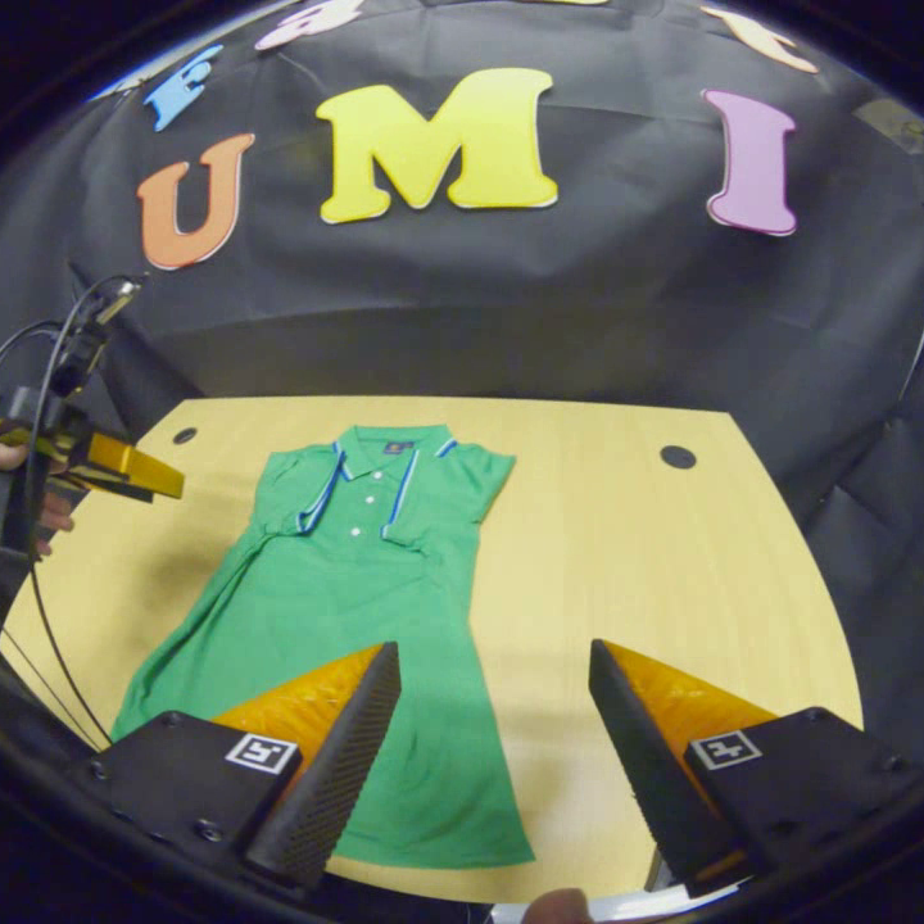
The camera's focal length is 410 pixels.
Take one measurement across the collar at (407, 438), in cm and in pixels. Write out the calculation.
Actual size ≈ 16.1 cm
Opposite edges: (342, 456), (447, 428)
Size in the image = √((447 - 342)² + (456 - 428)²) = 109 px
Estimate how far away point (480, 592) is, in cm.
37.8
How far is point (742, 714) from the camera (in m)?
0.076
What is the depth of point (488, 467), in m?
0.527
